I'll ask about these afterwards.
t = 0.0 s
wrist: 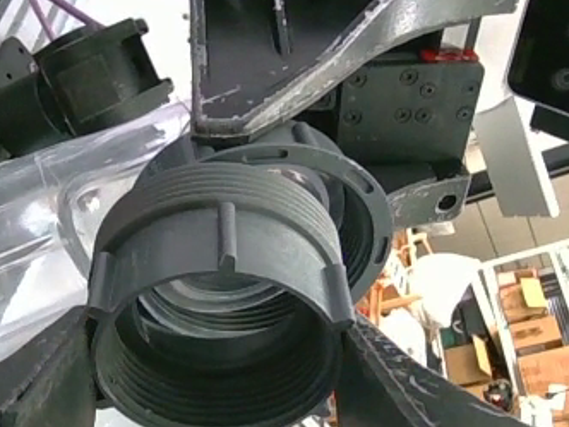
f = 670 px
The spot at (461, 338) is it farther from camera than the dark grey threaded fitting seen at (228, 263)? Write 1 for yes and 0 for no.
1
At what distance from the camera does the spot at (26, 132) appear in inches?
19.8
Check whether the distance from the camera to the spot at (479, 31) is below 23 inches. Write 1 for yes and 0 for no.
1
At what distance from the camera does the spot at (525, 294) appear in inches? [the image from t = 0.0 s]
166.9
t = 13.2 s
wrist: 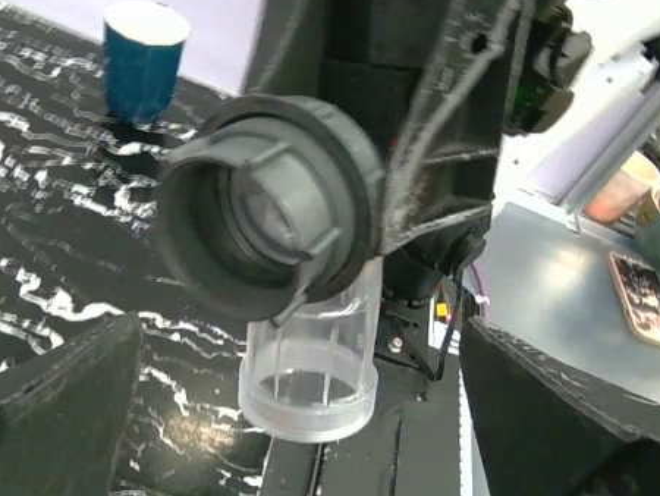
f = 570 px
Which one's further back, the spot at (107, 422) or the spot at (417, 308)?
spot at (417, 308)
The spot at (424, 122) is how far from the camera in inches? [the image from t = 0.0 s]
9.7
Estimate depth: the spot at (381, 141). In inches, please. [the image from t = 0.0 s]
9.8
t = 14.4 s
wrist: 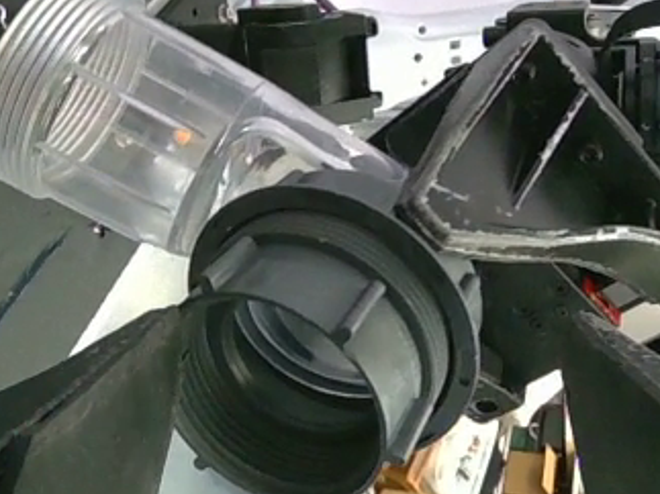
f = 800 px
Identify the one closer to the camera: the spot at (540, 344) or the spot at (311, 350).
spot at (311, 350)
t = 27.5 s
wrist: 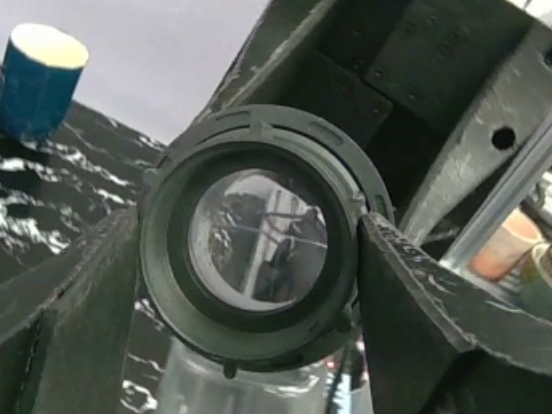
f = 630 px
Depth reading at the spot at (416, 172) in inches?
9.5
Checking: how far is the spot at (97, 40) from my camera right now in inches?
32.4
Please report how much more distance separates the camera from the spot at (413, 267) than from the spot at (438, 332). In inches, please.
1.0
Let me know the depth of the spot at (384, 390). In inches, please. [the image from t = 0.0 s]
3.9
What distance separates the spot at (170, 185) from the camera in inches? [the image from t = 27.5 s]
5.7
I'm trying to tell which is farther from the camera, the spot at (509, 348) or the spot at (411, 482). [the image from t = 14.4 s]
spot at (411, 482)
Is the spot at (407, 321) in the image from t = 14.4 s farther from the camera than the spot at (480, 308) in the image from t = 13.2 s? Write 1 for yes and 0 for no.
0
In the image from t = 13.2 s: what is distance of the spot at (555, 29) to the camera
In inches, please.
12.5
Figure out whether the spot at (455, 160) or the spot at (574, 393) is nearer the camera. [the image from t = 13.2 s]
spot at (574, 393)
